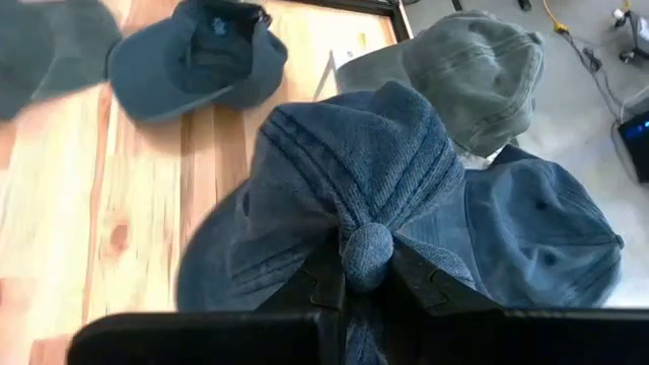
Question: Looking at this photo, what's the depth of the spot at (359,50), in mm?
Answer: 631 mm

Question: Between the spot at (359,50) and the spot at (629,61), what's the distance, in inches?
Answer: 131.3 in

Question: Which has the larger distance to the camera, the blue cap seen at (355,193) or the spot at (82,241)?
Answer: The spot at (82,241)

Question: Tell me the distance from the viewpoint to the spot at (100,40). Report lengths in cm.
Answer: 44.3 cm

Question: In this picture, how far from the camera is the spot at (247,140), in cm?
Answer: 48.2 cm

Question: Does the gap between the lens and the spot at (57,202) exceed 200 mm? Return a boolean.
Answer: True

